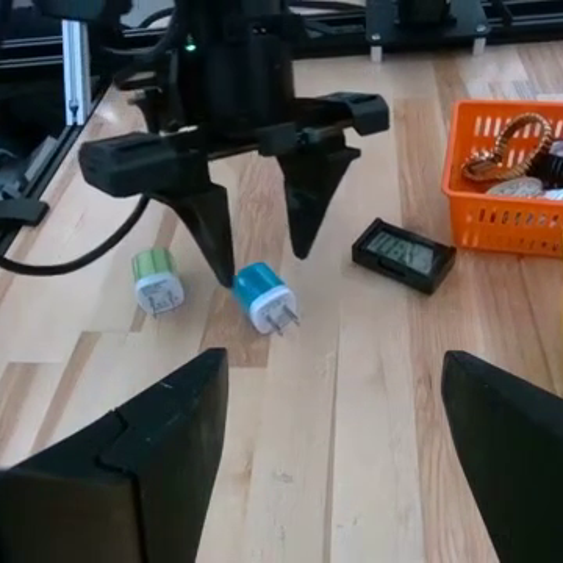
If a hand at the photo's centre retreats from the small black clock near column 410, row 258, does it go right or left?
left
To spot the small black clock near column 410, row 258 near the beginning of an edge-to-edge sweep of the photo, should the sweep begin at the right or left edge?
right
